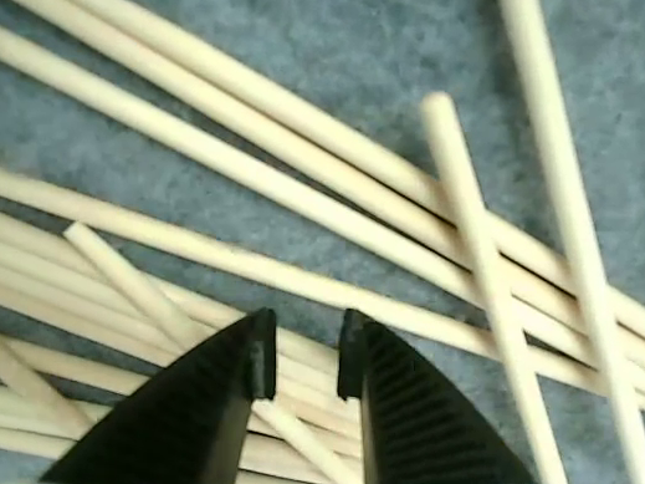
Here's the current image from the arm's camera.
[request] how far apart the chopsticks located at (272, 184) and the spot at pixel (356, 174)
[reply] 1.6 cm
[request] how far apart the spot at pixel (532, 263) and the spot at pixel (49, 419)
[reply] 12.2 cm
[request] how far apart the spot at pixel (90, 46) and the spot at pixel (638, 454)
[reply] 14.4 cm
[request] how far apart the spot at pixel (132, 248) and the spot at pixel (516, 402)
[reply] 9.3 cm
[request] Of the two, the spot at pixel (49, 419) and the chopsticks located at (272, 184), which is closest to the camera?
[reply] the chopsticks located at (272, 184)
[request] Depth of the spot at pixel (356, 174) from the viewer?
[reply] 10.8 cm
